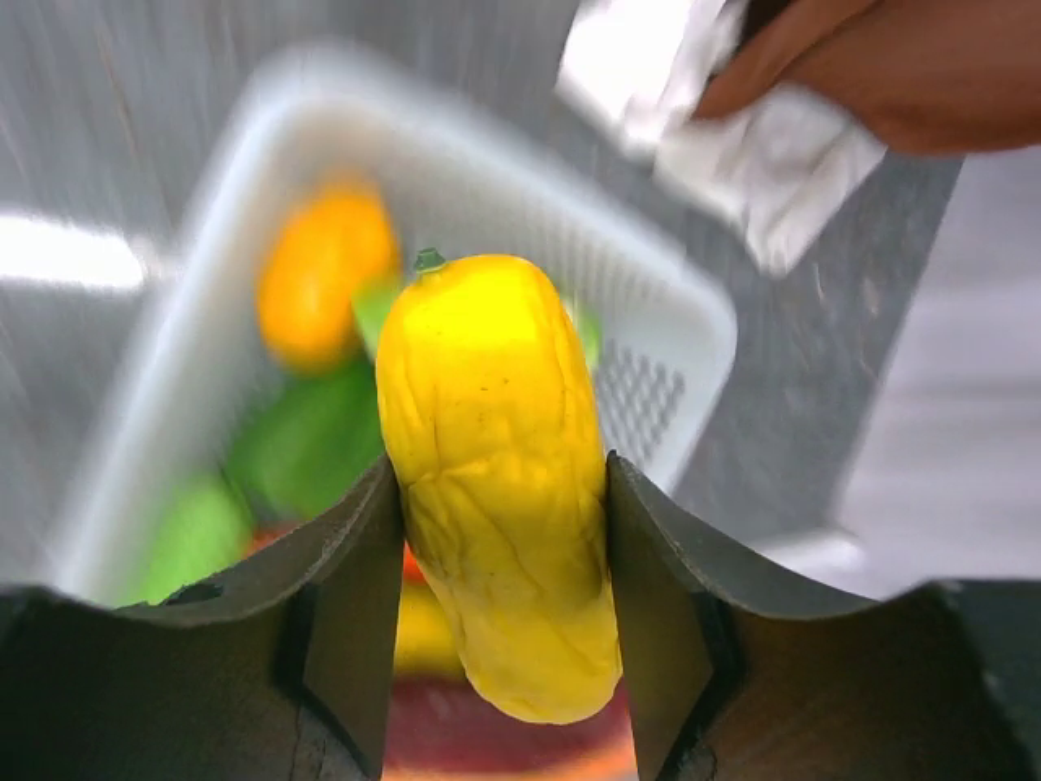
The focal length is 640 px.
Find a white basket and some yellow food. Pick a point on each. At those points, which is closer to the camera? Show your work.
White basket: pixel (467, 187), depth ≈ 27.6 cm
Yellow food: pixel (482, 375), depth ≈ 12.5 cm
Comparison: 12.5 < 27.6
Answer: yellow food
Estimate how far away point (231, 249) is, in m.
0.254
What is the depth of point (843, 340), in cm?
52.2
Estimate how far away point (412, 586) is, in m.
0.321
